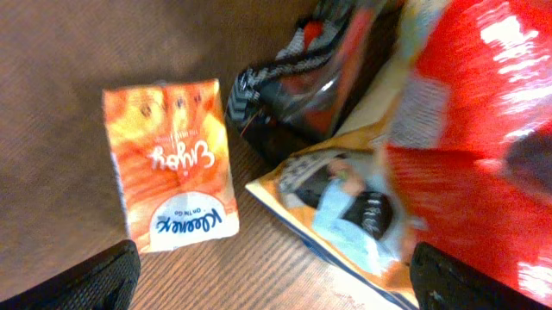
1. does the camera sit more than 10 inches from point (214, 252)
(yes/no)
No
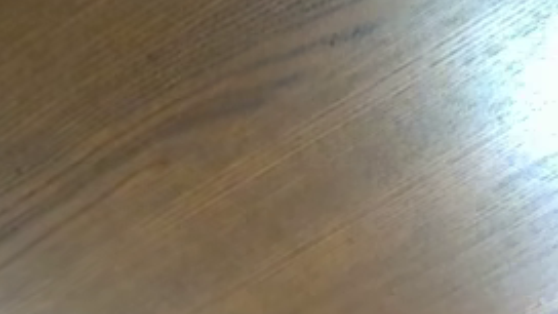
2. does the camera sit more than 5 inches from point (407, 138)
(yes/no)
Yes
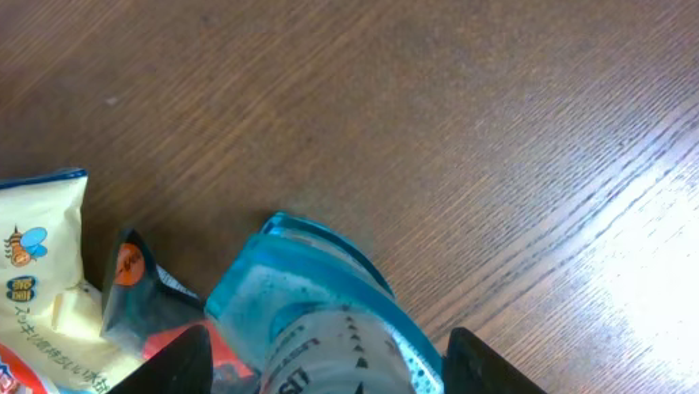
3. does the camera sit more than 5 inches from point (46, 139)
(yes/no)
Yes
